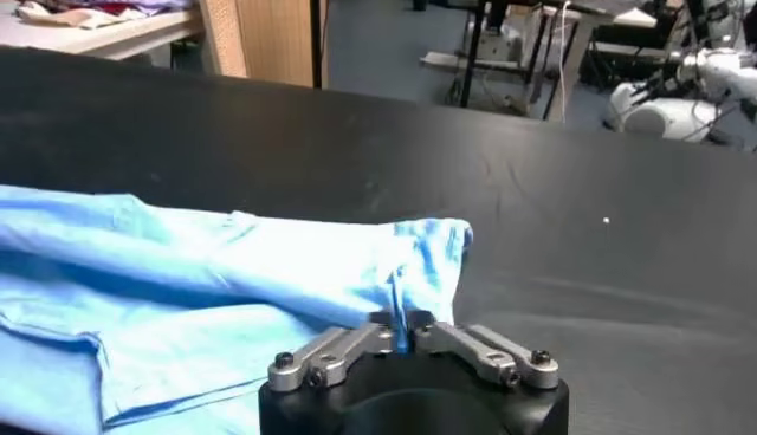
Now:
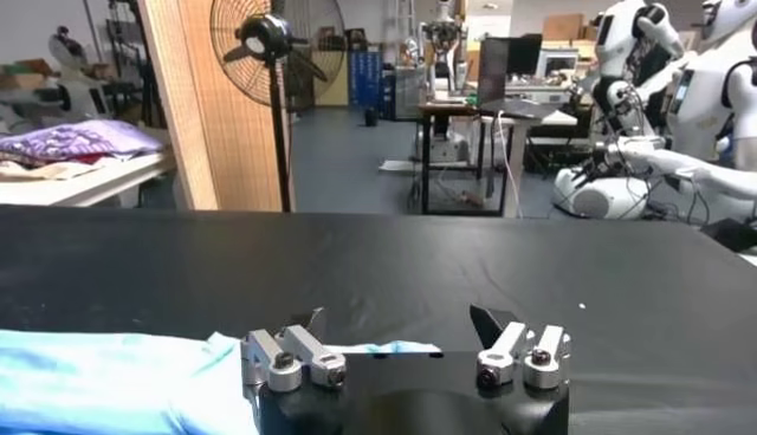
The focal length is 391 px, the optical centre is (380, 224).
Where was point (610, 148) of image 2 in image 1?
[687, 60]
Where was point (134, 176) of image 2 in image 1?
[161, 35]
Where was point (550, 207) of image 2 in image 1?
[598, 124]
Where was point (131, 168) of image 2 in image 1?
[157, 25]
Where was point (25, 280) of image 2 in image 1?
[51, 125]
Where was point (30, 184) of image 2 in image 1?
[55, 30]
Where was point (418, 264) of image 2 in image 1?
[442, 156]
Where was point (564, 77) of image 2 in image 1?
out of view
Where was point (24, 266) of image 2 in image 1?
[49, 112]
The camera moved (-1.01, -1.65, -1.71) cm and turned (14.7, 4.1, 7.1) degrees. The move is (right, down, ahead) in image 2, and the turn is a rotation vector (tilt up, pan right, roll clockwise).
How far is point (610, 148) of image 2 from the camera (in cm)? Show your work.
Match in image 1: (687, 60)
Lens distortion: small
Without the rotation = (687, 60) rotated by (-14.7, -4.1, -7.1) degrees = (610, 144)
Disparity in y = 144 - 148 = -4 px, too small to triangulate
Depth ~ 137.1 cm
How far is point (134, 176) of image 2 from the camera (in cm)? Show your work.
Match in image 1: (161, 35)
Lens distortion: small
Without the rotation = (161, 35) rotated by (-14.7, -4.1, -7.1) degrees = (126, 170)
Disparity in x = 126 - 134 = -8 px, too small to triangulate
Depth ~ 100.2 cm
